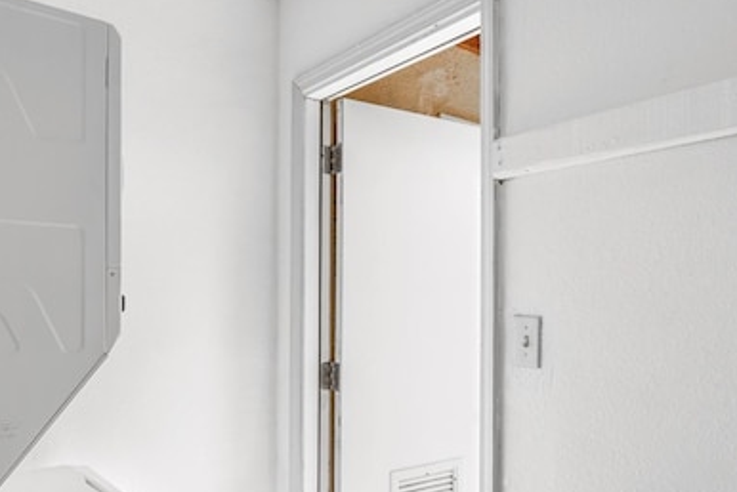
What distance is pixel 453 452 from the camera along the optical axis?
2.27 m

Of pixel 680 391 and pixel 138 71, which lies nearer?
pixel 680 391

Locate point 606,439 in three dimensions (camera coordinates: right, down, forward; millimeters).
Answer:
(474, 388, 1215)

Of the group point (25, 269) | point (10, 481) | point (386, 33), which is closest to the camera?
point (25, 269)

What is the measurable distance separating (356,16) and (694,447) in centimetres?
149

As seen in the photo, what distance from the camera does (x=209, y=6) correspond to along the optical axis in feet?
7.00

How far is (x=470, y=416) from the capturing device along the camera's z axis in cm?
230

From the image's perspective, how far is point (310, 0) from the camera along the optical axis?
215cm

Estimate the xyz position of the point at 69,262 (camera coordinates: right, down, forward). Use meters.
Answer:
(-0.53, 0.03, 1.10)

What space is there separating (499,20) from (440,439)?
56.8 inches

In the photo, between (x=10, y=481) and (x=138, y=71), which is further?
(x=138, y=71)

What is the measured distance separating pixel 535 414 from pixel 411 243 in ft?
3.25

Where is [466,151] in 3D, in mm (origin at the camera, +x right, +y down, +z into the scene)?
(369, -349, 2387)

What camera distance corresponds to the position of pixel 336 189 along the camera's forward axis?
2.17 m

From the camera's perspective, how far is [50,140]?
1.10 m

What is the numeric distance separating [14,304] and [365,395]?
1279 mm

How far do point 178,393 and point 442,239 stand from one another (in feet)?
3.51

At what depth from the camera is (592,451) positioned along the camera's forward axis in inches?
48.6

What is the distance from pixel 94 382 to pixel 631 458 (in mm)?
1456

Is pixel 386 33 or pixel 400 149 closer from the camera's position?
pixel 386 33

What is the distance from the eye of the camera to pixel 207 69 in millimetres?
2111

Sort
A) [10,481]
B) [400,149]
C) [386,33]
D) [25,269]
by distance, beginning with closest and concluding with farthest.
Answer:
[25,269] → [10,481] → [386,33] → [400,149]

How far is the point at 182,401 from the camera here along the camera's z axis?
196 cm
